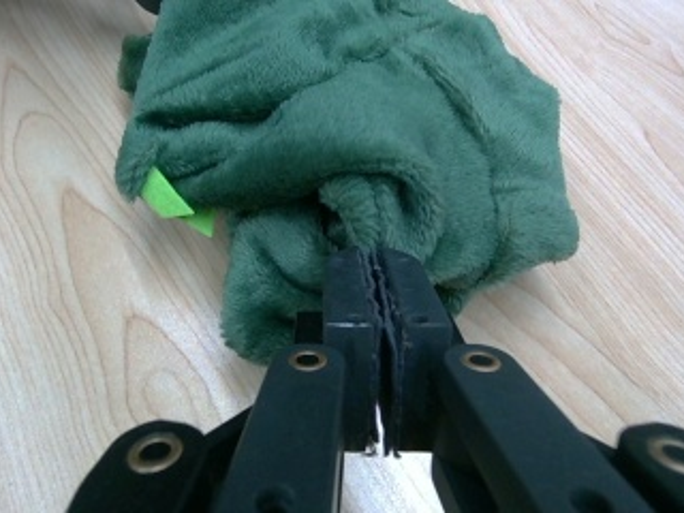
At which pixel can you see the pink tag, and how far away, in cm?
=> not in view
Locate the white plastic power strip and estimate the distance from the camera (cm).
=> not in the image
